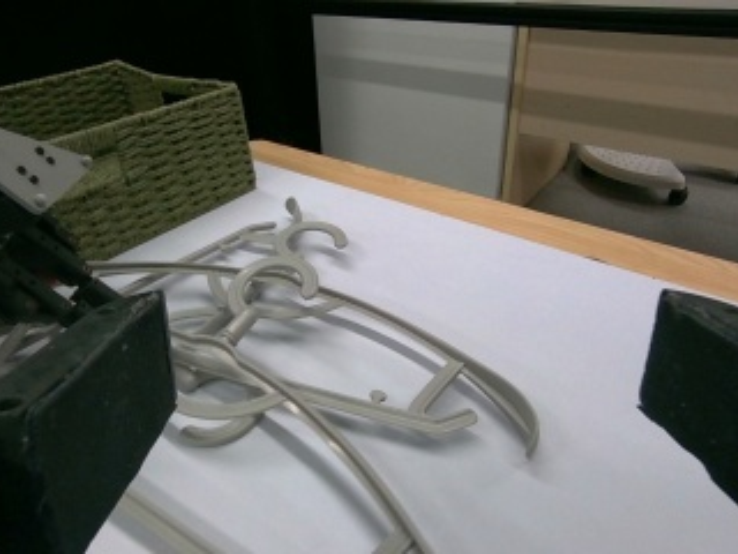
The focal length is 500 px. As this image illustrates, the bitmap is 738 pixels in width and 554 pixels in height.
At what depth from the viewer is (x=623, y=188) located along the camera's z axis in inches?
72.94

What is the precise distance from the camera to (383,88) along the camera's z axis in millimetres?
1656

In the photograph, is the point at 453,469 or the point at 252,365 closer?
the point at 453,469

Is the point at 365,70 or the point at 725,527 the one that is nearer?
the point at 725,527

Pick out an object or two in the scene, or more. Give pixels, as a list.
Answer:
- hangers [335,347]

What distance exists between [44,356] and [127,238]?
0.46 meters

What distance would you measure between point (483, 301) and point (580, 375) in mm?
95

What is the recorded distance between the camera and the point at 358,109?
174.6 centimetres

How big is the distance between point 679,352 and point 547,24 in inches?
43.46

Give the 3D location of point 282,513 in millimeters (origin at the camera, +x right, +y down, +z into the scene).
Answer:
(-45, 124, 261)

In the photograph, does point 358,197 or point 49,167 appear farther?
point 358,197

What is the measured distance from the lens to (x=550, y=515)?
0.829ft

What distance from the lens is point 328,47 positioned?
1690 millimetres

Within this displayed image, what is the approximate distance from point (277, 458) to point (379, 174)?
44.4 cm

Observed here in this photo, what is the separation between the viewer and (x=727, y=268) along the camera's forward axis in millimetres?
446

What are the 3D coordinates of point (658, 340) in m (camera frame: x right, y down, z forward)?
(0.050, 0.011, 0.087)

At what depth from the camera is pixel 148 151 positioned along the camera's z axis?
0.48 meters

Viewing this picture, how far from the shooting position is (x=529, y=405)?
0.30 meters
